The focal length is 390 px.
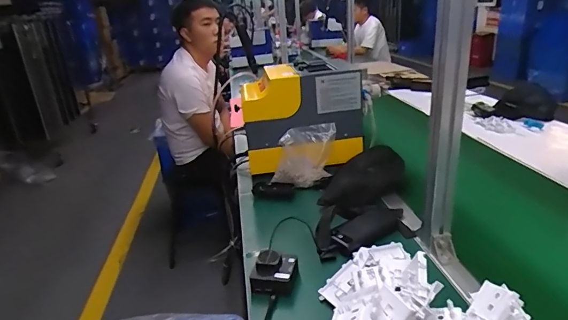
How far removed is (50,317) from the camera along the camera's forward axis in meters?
1.783

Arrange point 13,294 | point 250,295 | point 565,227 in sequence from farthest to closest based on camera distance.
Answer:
1. point 13,294
2. point 565,227
3. point 250,295

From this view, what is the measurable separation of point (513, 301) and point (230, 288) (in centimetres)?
102.8

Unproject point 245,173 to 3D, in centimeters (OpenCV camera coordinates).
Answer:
(-11.0, 3.8, 112.4)

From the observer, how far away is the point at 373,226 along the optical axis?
31.33 inches

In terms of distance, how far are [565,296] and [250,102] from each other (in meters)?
0.897

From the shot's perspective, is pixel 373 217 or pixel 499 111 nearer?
pixel 373 217

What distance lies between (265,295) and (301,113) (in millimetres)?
512

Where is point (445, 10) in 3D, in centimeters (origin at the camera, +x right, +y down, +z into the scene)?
(23.9, -22.0, 57.9)

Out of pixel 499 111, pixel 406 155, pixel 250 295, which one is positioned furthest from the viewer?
pixel 406 155

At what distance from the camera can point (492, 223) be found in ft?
3.358

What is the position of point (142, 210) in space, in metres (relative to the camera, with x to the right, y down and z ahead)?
(-0.780, 0.275, 2.151)

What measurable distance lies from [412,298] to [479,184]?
60.3cm

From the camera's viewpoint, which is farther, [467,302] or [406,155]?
[406,155]

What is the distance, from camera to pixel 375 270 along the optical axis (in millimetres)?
616

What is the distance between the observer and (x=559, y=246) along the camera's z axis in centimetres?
94.6

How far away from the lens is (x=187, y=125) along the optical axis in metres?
1.562

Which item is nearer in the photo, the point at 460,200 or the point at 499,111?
the point at 460,200

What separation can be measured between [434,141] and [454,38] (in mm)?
174

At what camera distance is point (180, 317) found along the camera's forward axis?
85.2cm

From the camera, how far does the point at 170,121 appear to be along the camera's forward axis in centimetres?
160.8

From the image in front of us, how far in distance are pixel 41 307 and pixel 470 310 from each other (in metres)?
1.894

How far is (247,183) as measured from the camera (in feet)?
3.668
